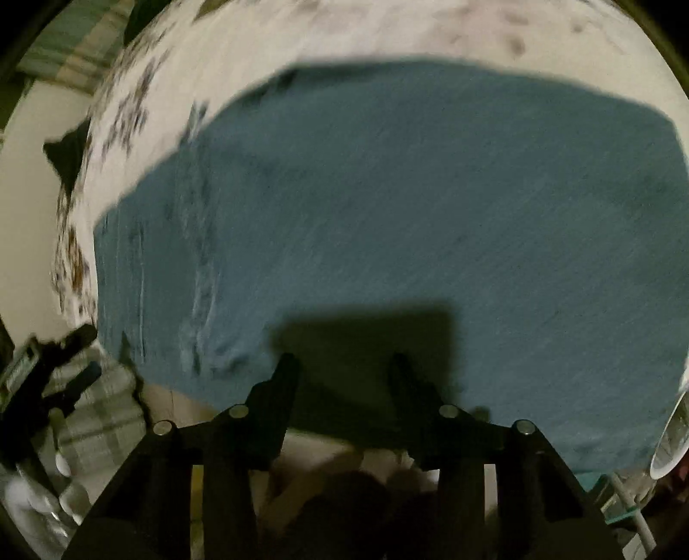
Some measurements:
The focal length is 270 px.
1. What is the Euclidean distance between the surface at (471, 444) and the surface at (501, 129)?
141 millimetres
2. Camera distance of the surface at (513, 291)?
107 millimetres
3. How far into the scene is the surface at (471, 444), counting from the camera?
65 millimetres
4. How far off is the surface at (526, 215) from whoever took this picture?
102 millimetres
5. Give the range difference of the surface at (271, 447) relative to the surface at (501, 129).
-32 millimetres
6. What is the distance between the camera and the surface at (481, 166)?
107 millimetres
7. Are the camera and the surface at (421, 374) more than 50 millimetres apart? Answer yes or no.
Yes
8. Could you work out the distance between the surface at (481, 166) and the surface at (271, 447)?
145 millimetres
